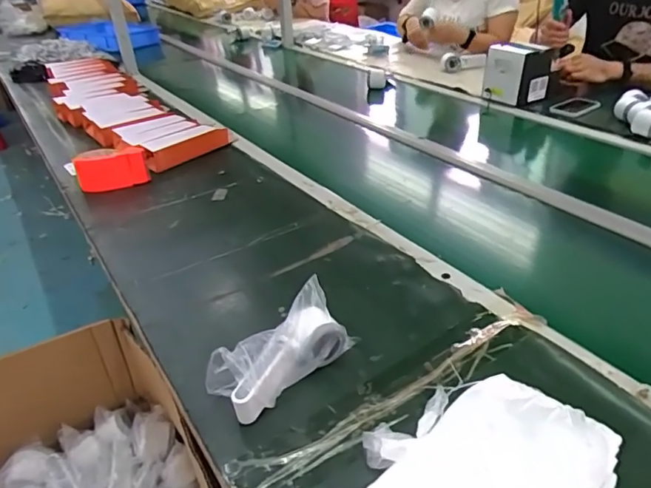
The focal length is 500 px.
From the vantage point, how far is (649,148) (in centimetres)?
113.3

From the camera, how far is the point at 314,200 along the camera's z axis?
0.99 metres

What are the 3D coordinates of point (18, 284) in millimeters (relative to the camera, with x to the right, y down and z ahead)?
(-1262, 165, 2036)

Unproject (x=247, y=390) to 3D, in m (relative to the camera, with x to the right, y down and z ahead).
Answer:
(-0.085, 0.160, 0.542)

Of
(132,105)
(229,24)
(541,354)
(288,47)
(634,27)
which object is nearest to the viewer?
(541,354)

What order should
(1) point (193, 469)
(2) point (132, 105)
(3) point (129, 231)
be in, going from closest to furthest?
(1) point (193, 469)
(3) point (129, 231)
(2) point (132, 105)

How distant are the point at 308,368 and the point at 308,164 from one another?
51.60 inches

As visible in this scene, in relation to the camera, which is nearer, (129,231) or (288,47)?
(129,231)

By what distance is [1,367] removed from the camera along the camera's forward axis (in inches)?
32.79

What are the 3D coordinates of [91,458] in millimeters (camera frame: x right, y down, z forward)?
(-377, 346, 799)

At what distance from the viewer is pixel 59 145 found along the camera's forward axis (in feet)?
3.96

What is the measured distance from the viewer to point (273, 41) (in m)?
2.20

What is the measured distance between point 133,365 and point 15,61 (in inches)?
73.89

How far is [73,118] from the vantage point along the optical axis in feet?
4.52

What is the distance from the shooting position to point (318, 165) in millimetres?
1784

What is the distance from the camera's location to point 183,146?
1.14 meters

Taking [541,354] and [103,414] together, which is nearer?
[541,354]

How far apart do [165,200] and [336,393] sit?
608 millimetres

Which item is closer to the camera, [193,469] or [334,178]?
[193,469]

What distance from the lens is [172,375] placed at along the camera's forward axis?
609 mm

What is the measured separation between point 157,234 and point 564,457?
0.71m

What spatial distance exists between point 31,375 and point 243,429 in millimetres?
515

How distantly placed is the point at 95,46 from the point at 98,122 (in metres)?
1.21
